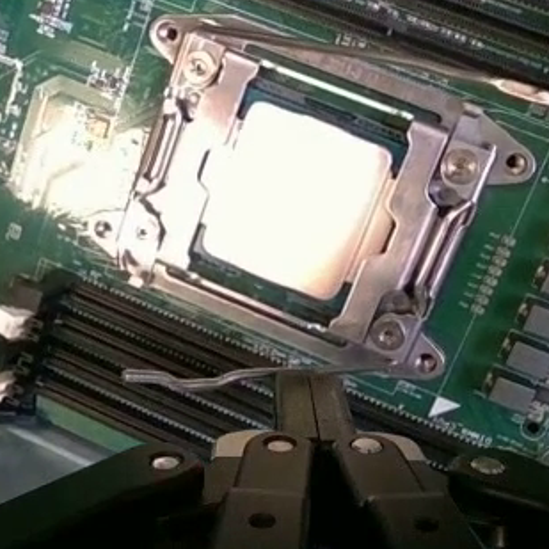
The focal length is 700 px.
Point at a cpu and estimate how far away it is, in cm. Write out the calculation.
Pixel: (299, 201)
Opposite edges: (260, 275), (327, 122)
Span in the image = √((327 − 260)² + (275 − 122)²) = 167 px
Real span ≈ 4.2 cm
Depth = focal length × real span ÷ span in the image = 700 × 4.2 ÷ 167 = 17.6 cm
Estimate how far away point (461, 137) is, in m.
0.170
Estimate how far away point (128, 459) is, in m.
0.103
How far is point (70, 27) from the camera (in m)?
0.187
